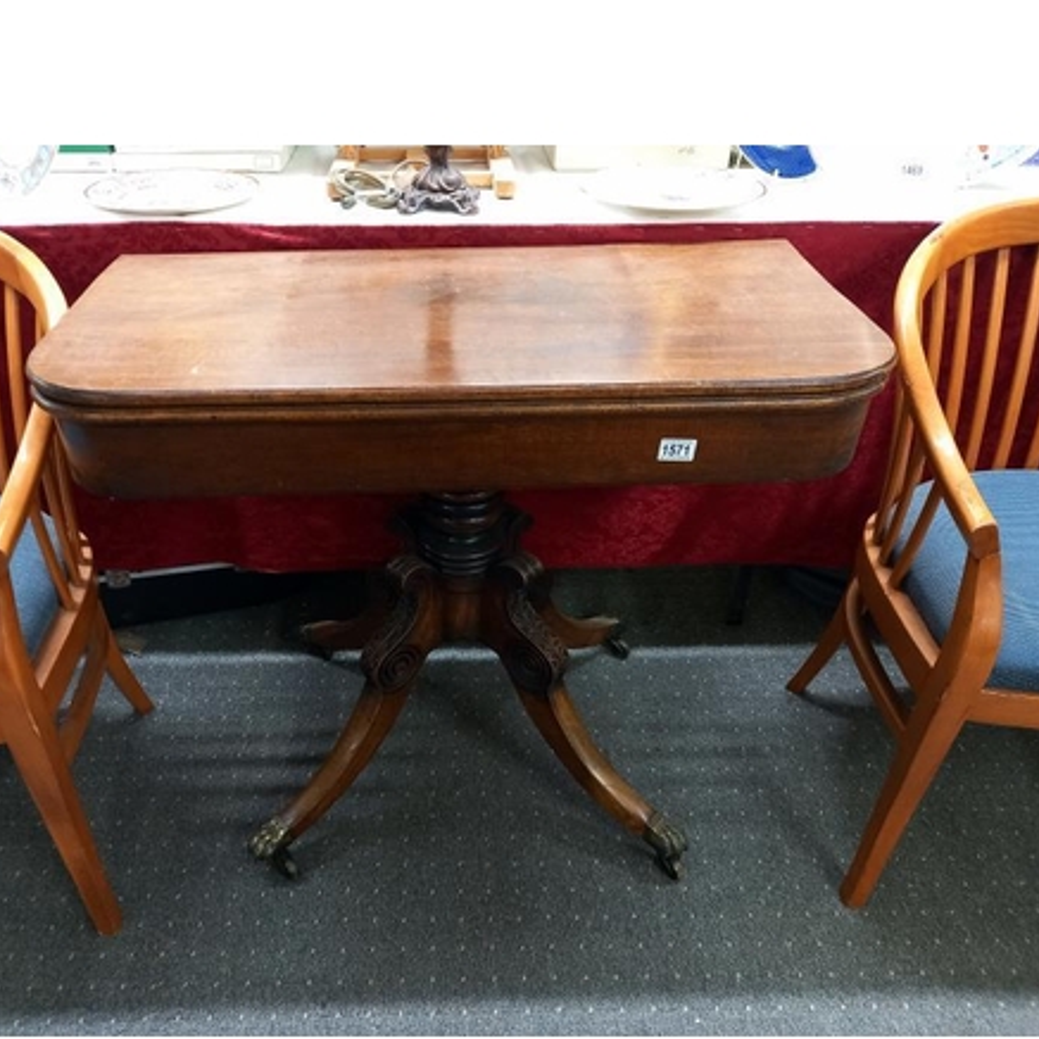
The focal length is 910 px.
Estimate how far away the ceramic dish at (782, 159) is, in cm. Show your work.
Opposite edges: (745, 161), (816, 162)
Physical size ≈ 10.8 cm
Size in pixels = √((816 − 745)² + (162 − 161)²) = 71 px
Depth = focal length × physical size ÷ size in pixels = 910 × 10.8 ÷ 71 = 138.4 cm
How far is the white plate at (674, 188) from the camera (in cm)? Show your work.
Opposite edges: (583, 190), (766, 190)
Physical size ≈ 26.1 cm
Size in pixels = 766 − 583 = 183 px
Depth = focal length × physical size ÷ size in pixels = 910 × 26.1 ÷ 183 = 129.8 cm
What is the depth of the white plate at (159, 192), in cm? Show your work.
Opposite edges: (84, 192), (254, 192)
Physical size ≈ 24.2 cm
Size in pixels = 254 − 84 = 170 px
Depth = focal length × physical size ÷ size in pixels = 910 × 24.2 ÷ 170 = 129.5 cm
